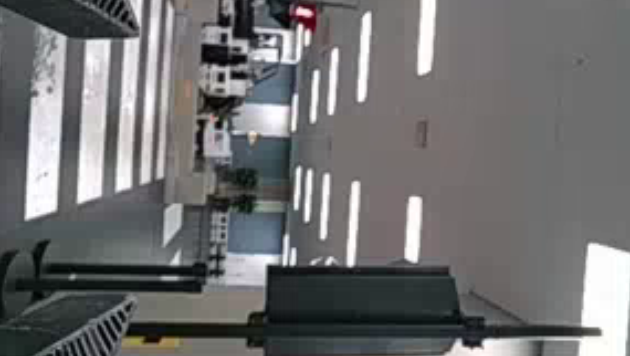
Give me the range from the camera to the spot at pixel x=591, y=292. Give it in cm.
about 224.8 cm
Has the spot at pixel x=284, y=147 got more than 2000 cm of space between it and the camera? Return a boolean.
false
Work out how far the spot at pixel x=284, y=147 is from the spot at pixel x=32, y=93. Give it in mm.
about 9476 mm
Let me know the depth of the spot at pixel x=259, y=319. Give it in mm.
about 1644 mm
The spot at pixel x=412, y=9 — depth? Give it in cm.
about 485.8 cm
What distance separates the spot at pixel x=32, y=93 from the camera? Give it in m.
about 2.296 m
